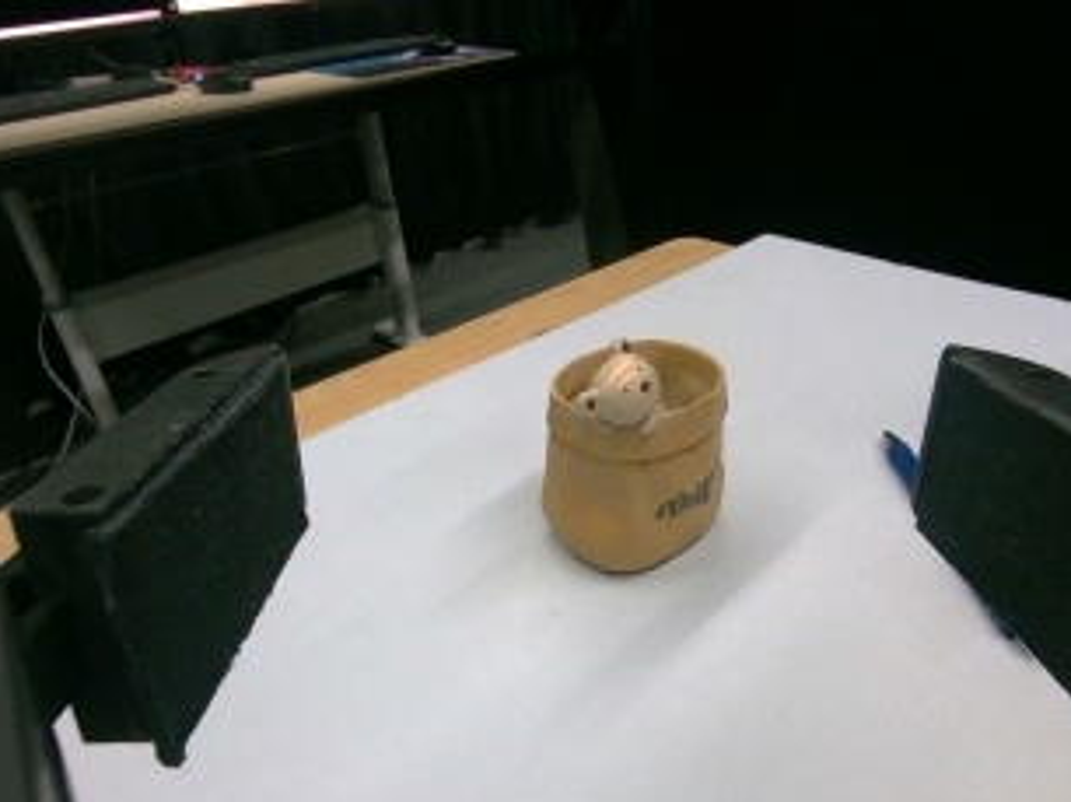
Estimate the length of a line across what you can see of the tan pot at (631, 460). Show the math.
Real size: about 7.7 cm
Opposite edges: (548, 452), (723, 461)
Apparent size = sqrt((723 - 548)^2 + (461 - 452)^2) = 175 px
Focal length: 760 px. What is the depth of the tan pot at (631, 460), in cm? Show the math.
Distance = focal length * real size / apparent size = 760 * 7.7 / 175 = 33.4 cm
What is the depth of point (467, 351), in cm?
58.4
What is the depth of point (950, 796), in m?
0.241
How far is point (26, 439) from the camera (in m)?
1.569
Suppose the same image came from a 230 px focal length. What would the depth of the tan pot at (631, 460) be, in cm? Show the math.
Distance = focal length * real size / apparent size = 230 * 7.7 / 175 = 10.1 cm
